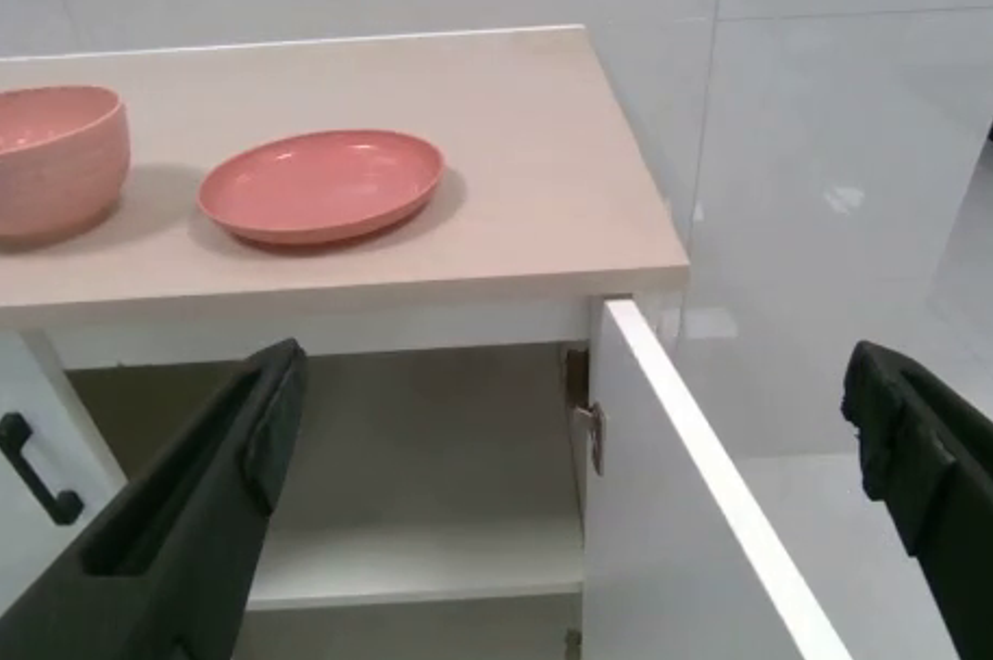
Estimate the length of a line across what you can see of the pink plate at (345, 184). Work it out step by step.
Actual size ≈ 16.1 cm
Edges: (198, 201), (440, 174)
Apparent size = √((440 - 198)² + (201 - 174)²) = 244 px
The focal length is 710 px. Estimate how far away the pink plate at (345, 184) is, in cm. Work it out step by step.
Depth = focal length × actual size / apparent size = 710 × 16.1 / 244 = 46.8 cm
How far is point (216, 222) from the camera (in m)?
0.443
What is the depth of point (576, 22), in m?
0.862
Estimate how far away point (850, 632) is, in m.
1.018
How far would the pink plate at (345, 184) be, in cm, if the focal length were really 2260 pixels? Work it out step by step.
Depth = focal length × actual size / apparent size = 2260 × 16.1 / 244 = 149.1 cm
